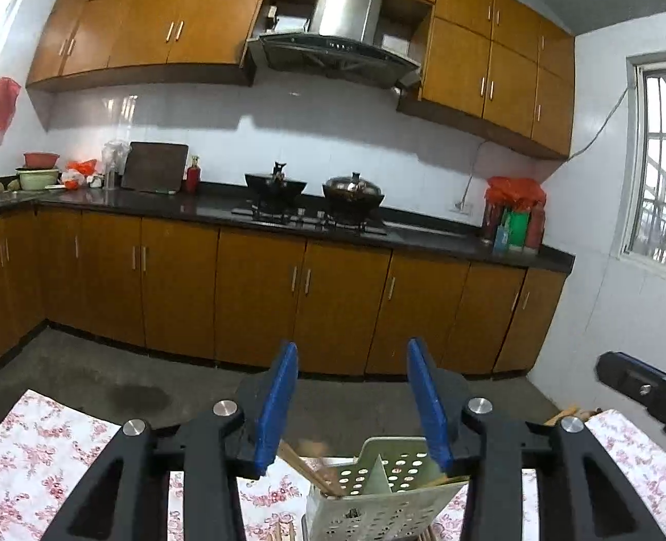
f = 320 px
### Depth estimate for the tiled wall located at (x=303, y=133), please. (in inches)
I'd say 68.4 in.

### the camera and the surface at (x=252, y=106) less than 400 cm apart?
yes

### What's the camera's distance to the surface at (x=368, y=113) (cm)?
I'd say 174.3 cm.

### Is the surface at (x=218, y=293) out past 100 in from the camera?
no

